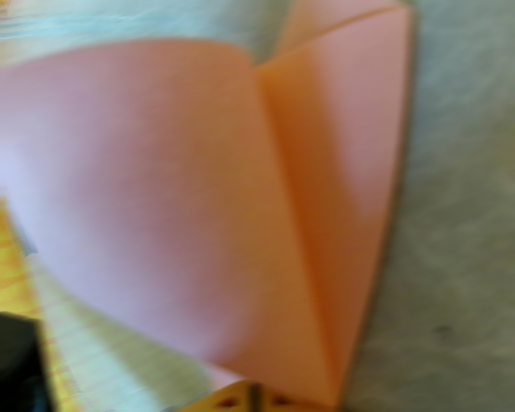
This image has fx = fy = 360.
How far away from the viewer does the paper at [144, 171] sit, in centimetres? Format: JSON {"estimate_cm": 6.8}
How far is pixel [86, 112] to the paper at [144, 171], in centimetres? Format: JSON {"estimate_cm": 1.9}
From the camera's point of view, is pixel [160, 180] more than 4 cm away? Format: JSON {"estimate": true}
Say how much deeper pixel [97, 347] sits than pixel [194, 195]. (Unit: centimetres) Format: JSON {"estimate_cm": 16.6}
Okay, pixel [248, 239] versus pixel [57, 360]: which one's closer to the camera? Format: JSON {"estimate": "pixel [248, 239]"}
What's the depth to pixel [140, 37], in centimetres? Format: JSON {"estimate_cm": 9.3}
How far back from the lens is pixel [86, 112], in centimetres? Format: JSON {"estimate_cm": 6.7}
